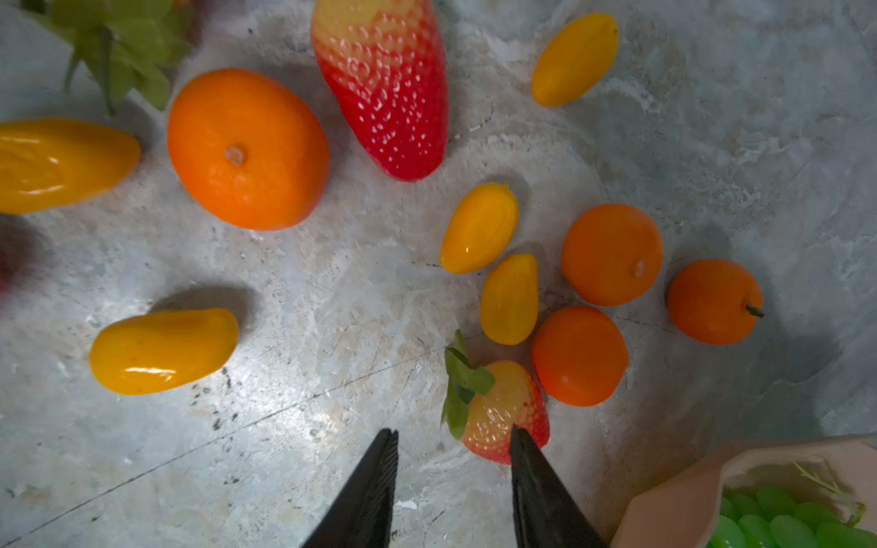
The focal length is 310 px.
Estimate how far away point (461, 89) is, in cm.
12.5
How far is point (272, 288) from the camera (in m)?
0.120
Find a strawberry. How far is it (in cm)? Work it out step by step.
Location: (379, 50)
Endpoints: (333, 93), (447, 85)
Span in pixels = √((447 − 333)² + (93 − 85)²) = 114 px
True span ≈ 3.6 cm
Depth = focal length × true span ÷ span in pixels = 310 × 3.6 ÷ 114 = 9.8 cm
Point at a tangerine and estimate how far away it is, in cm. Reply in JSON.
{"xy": [248, 145], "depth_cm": 8.4}
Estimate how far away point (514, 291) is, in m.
0.128
